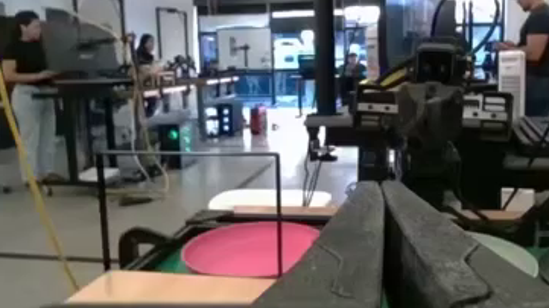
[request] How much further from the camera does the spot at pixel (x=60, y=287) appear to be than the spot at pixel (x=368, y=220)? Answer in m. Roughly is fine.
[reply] Roughly 2.5 metres.
